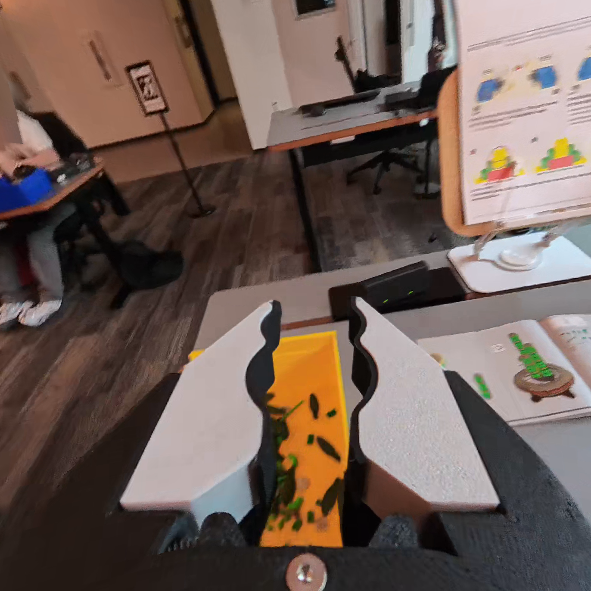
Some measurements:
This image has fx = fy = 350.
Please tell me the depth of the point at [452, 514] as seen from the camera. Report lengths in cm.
That's 6 centimetres.
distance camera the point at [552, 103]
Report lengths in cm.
The depth is 50 centimetres.
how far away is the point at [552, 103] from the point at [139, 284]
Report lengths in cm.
It comes to 232 centimetres.
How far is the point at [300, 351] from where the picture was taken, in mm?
Approximately 490 millimetres.
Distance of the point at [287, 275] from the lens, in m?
The point at [287, 275] sits about 2.20 metres away.
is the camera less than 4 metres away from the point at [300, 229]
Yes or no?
Yes.
